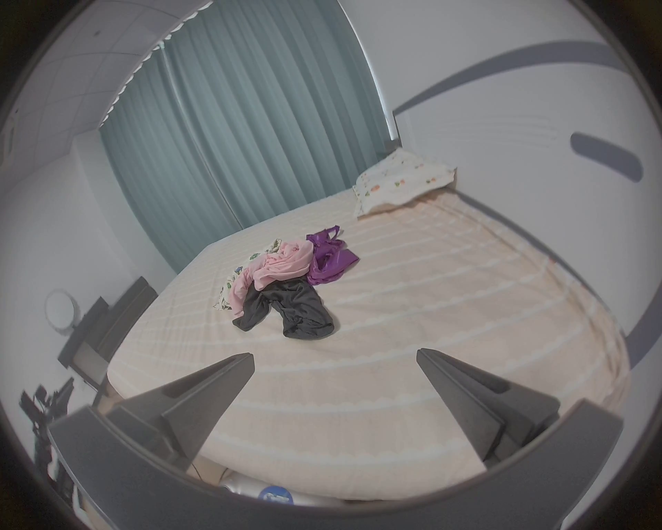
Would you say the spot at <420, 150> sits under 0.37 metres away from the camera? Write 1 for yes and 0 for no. 0
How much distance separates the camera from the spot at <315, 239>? Approximately 0.646 metres
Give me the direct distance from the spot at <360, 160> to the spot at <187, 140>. Approximately 1.756 metres
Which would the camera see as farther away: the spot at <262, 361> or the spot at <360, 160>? The spot at <360, 160>
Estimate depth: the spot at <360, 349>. Approximately 0.299 metres
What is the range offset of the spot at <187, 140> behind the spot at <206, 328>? Approximately 0.756 metres
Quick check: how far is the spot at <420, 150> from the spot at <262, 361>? Approximately 1.106 metres
